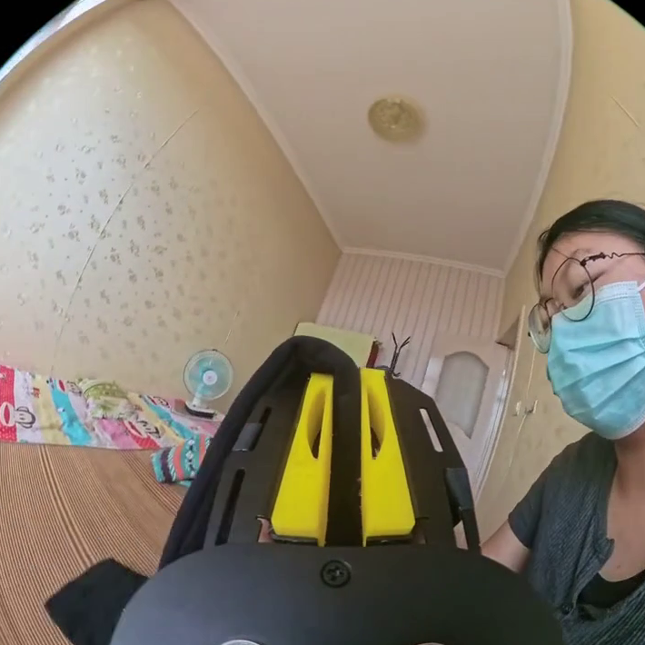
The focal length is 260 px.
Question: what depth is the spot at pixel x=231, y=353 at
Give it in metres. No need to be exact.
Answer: 2.67

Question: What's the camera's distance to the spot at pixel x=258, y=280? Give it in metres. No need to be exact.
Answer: 2.92

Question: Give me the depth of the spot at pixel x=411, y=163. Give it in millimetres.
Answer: 2544

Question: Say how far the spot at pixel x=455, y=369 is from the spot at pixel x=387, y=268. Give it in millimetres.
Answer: 1932

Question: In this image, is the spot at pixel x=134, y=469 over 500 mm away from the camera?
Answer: yes

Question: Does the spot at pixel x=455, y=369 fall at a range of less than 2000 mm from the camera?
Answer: no

